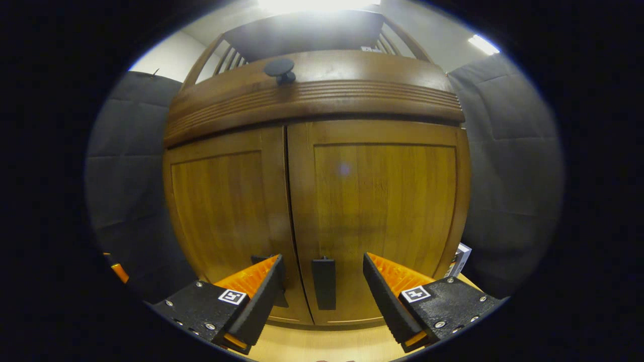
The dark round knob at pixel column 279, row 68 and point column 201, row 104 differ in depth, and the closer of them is the dark round knob at pixel column 279, row 68.
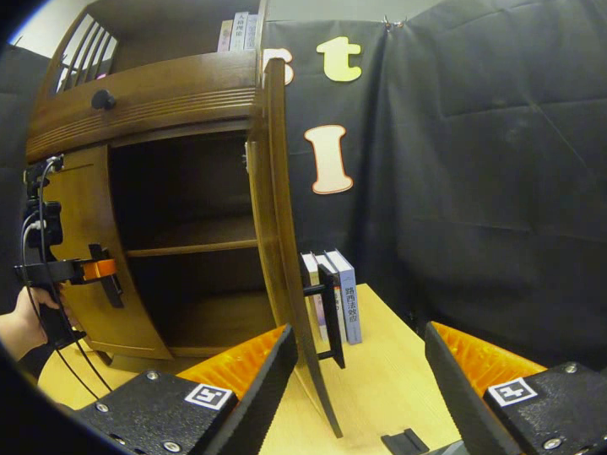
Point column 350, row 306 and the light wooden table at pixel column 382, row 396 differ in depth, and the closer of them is the light wooden table at pixel column 382, row 396.
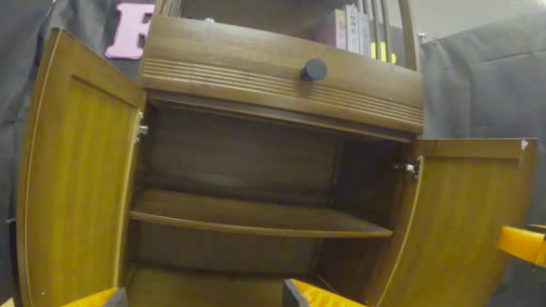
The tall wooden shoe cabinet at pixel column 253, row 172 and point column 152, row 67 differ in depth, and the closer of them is point column 152, row 67.
